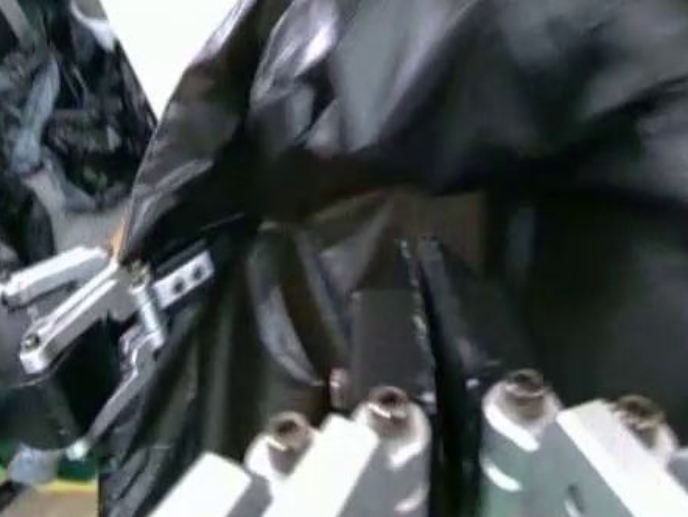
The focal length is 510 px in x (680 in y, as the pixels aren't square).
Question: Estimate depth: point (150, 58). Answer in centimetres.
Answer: Approximately 71 cm.

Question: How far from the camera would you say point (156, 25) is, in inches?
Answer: About 26 in.

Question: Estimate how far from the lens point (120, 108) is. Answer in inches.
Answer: I'd say 37 in.

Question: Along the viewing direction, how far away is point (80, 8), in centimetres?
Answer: It's about 104 cm away.

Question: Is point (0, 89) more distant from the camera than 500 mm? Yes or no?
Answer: Yes

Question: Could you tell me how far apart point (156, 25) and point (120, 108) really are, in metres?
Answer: Straight line: 0.33 m.

